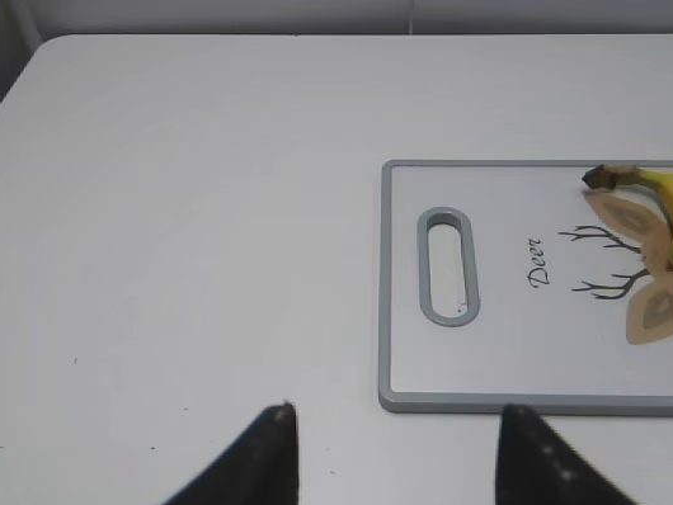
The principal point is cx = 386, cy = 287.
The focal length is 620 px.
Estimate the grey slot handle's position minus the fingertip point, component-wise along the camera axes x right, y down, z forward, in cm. (3.5, -8.5, 35.4)
